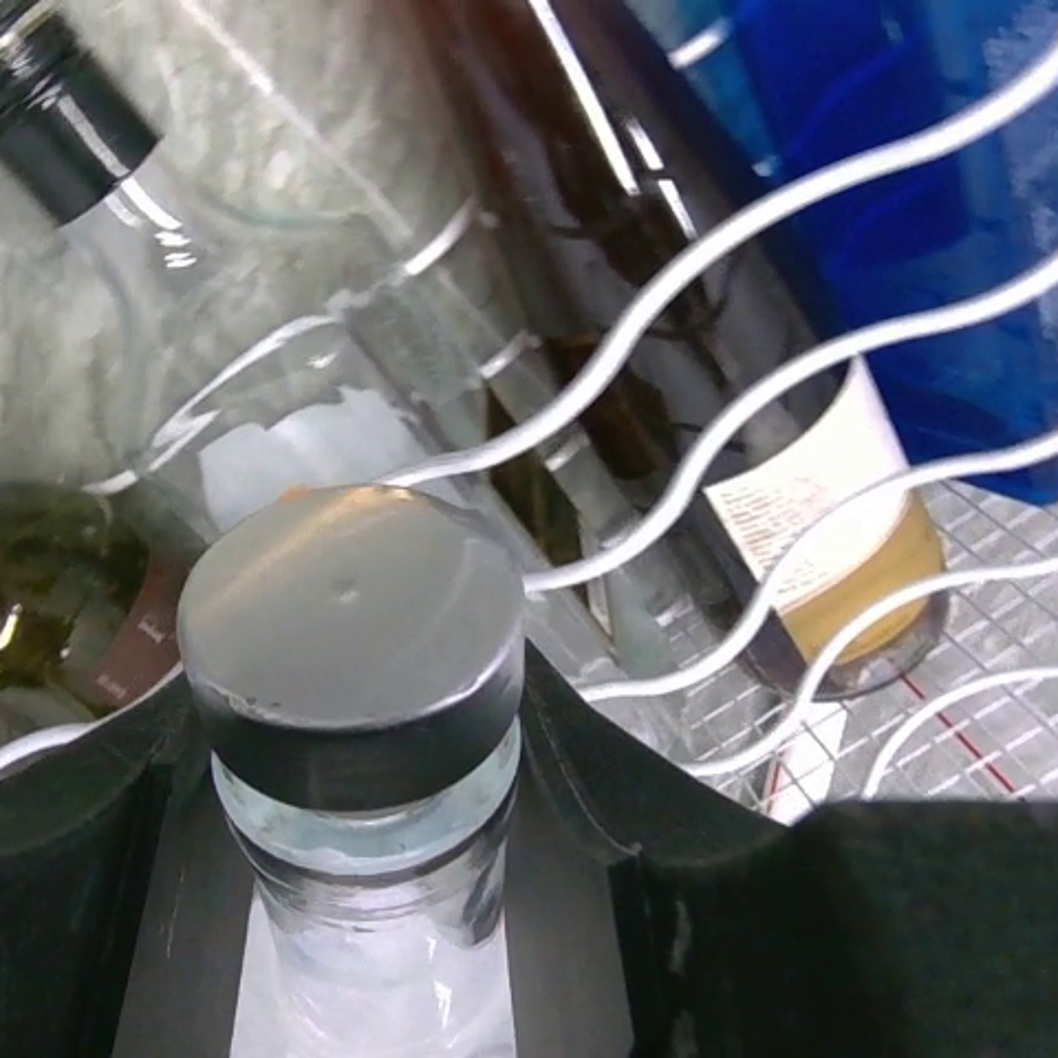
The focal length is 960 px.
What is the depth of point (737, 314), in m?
0.228
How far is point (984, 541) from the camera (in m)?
0.306
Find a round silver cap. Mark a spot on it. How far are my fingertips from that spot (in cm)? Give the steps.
Where the fingertips would meet: pixel (379, 645), depth ≈ 14.9 cm
Round silver cap: pixel (349, 607), depth ≈ 9.4 cm
Ahead = object depth - fingertip depth = 9.4 - 14.9 = -5.5 cm
Right of the fingertips ≈ -0.1 cm
Down from the fingertips ≈ -1.1 cm
Straight-line distance = √(ahead² + right² + down²) = √((-5.5)² + (-0.1)² + (-1.1)²) = 5.6 cm
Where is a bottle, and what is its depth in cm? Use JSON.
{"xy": [25, 594], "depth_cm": 23.0}
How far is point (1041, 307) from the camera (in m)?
0.231
